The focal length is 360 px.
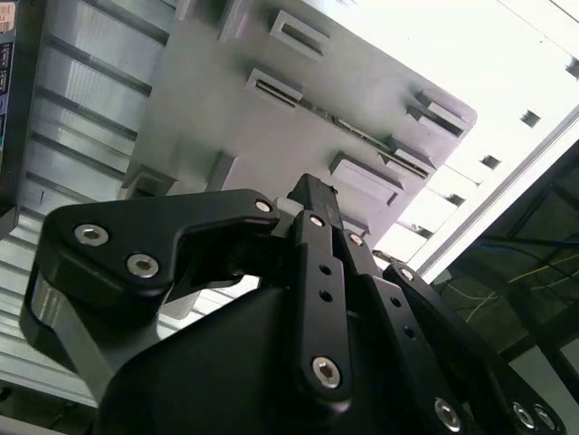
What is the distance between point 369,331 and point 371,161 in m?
0.203

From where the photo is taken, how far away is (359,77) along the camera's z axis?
245mm

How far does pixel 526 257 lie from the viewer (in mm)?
1305

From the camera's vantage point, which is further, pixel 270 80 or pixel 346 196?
pixel 346 196

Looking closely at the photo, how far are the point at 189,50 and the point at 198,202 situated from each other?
0.179 meters

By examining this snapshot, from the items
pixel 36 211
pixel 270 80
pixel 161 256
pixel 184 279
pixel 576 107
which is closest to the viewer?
pixel 161 256

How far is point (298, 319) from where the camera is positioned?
0.074 m

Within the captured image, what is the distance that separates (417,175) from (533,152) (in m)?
0.104

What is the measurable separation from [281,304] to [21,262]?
376mm

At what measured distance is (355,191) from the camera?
291mm

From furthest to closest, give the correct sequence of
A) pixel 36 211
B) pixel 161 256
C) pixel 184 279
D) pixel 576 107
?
1. pixel 36 211
2. pixel 576 107
3. pixel 184 279
4. pixel 161 256

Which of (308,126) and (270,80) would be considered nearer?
(270,80)

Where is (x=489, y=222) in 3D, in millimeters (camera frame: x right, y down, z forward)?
(177, 7, 312)

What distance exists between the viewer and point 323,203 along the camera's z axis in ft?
0.489

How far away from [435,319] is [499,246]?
52.23 inches

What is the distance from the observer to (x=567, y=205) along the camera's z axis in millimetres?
1156

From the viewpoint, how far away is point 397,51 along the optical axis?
0.242 meters

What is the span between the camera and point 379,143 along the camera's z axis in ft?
0.880

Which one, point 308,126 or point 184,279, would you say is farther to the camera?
point 308,126

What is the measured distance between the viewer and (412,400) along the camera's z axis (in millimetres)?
67

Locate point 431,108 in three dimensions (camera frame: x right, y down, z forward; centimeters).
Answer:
(9.3, -6.9, 23.2)

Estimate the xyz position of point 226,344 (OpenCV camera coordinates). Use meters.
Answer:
(-0.012, 0.025, 0.070)

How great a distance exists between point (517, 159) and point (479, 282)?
130.1 cm
